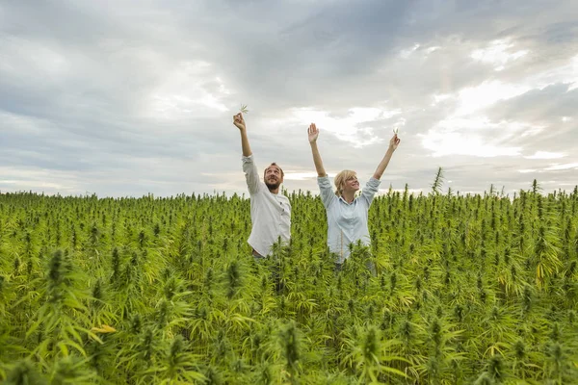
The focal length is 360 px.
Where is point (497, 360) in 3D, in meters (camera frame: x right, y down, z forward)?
(1.66, 1.34, 2.87)

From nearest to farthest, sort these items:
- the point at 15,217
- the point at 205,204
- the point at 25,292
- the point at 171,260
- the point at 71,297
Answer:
the point at 71,297
the point at 25,292
the point at 171,260
the point at 15,217
the point at 205,204

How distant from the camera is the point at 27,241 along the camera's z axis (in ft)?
19.4

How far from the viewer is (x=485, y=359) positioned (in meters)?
4.05

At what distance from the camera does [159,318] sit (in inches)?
121

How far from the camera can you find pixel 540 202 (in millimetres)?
8688

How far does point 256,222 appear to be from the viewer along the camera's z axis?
6469 millimetres

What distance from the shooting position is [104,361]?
9.55 feet

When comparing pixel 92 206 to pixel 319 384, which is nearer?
pixel 319 384

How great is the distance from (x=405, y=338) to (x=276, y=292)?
9.55ft

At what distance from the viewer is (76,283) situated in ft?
9.61

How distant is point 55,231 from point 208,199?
848cm

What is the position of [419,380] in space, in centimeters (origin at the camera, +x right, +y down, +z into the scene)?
(135, 195, 372)

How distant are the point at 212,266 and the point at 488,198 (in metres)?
11.4

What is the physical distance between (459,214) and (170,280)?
916 cm

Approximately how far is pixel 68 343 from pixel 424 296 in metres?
4.05

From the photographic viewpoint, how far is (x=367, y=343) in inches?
99.5

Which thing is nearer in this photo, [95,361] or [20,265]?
[95,361]

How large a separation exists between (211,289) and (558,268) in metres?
5.71

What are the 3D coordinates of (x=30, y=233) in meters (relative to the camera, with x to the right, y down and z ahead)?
(-4.50, 0.71, 6.26)

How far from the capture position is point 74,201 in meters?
17.6

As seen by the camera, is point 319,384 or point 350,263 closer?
point 319,384

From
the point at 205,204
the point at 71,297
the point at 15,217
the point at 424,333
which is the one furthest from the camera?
the point at 205,204
